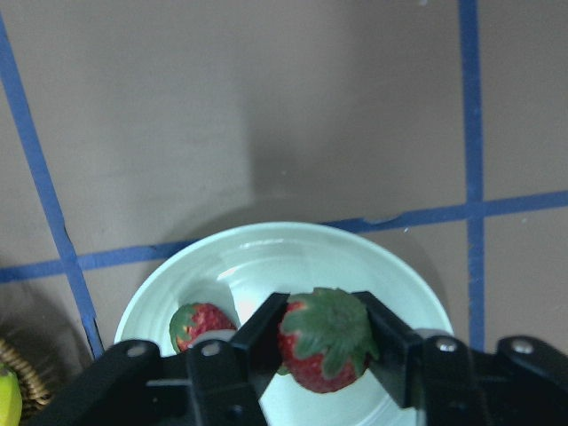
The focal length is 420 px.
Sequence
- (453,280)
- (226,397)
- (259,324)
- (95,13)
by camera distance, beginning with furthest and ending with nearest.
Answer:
(453,280) > (95,13) > (259,324) > (226,397)

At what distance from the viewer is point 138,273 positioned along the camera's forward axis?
0.24m

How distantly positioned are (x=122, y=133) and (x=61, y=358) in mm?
149

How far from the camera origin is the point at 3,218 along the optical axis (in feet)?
0.77

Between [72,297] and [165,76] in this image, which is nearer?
[165,76]

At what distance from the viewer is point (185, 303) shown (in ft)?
0.78

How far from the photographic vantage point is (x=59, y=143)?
0.22 m

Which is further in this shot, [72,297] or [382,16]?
[72,297]

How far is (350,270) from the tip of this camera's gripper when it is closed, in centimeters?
7.6

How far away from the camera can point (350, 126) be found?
0.727 feet

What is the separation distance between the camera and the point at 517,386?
9.5 cm

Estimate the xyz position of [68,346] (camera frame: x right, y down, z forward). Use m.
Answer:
(-0.138, 0.084, 0.258)

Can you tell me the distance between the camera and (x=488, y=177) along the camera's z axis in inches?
9.07

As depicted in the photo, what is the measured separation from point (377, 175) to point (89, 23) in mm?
167

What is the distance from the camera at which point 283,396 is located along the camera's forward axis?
0.26m

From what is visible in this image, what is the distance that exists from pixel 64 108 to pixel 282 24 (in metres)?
0.12

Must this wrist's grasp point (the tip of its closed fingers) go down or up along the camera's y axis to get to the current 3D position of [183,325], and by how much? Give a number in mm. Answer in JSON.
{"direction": "down", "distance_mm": 23}

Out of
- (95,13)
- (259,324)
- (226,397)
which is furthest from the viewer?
(95,13)

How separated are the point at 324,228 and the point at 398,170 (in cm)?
5.5

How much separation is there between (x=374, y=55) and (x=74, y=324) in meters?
0.23

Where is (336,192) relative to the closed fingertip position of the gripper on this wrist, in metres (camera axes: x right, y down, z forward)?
(0.014, -0.049, 0.072)

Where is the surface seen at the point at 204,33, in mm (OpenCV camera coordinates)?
(-43, -89, 208)

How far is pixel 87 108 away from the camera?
217 millimetres

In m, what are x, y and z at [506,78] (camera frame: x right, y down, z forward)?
(0.112, -0.069, 0.216)

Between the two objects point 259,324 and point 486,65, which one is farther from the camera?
point 486,65

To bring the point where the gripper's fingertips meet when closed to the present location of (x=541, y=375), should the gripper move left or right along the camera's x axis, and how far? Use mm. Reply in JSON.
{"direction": "right", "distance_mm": 47}

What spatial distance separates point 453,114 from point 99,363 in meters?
0.20
